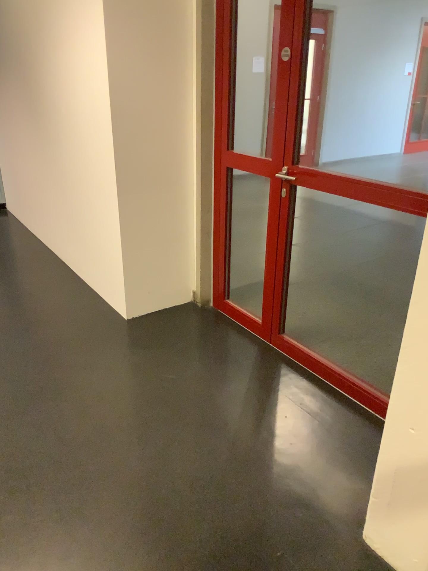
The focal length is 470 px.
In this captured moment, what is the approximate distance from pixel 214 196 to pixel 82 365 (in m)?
1.29

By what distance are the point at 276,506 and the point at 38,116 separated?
10.9 ft

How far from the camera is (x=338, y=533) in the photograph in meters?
1.70

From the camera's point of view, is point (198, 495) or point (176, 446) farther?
point (176, 446)

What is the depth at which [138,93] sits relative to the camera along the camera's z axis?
268cm

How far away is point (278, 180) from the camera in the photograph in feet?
8.08

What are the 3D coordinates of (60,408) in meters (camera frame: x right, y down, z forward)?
(-0.75, 0.63, 2.32)

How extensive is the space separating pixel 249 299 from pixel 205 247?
622 mm

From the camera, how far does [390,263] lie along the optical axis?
418 centimetres

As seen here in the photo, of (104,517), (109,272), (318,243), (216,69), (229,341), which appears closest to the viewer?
(104,517)

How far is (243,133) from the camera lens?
326 cm

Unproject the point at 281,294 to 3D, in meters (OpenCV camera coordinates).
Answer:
(0.39, 0.09, 2.75)

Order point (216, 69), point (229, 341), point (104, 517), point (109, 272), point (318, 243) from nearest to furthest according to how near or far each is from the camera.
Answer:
point (104, 517) < point (216, 69) < point (229, 341) < point (109, 272) < point (318, 243)

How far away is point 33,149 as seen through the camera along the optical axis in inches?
156

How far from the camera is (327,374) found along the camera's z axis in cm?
251

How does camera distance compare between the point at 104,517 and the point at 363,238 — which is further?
the point at 363,238

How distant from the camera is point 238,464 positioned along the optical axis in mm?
2006

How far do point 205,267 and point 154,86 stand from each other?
1208mm

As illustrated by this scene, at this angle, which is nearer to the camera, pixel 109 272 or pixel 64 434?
pixel 64 434

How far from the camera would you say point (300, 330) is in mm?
3051

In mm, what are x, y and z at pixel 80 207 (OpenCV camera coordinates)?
(-959, -518, 3410)

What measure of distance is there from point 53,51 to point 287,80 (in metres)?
1.98

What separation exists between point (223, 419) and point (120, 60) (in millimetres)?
1960
